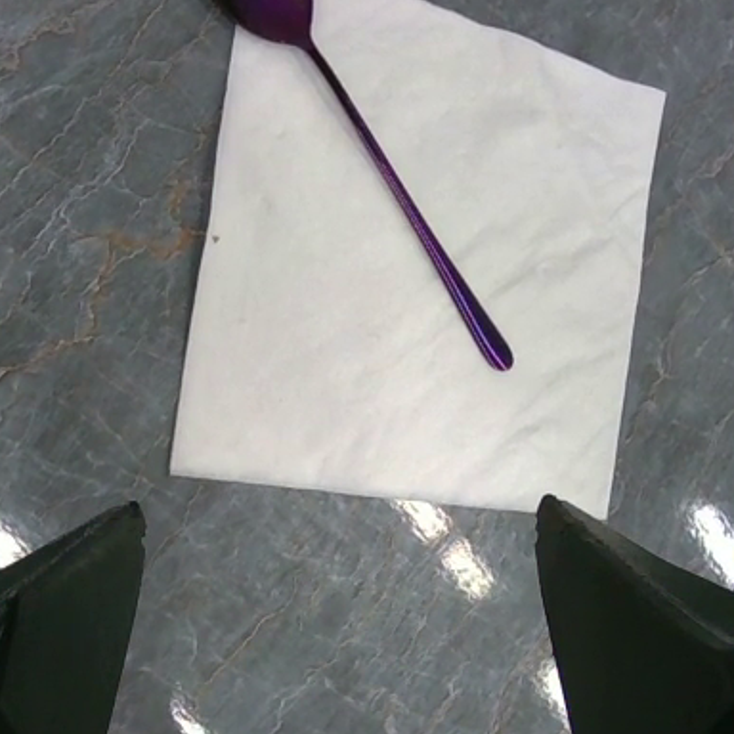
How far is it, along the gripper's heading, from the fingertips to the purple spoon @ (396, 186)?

190 millimetres

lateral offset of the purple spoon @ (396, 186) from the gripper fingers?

right 23 millimetres

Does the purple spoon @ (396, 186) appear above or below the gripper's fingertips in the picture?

above

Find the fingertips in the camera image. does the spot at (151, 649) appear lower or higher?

lower

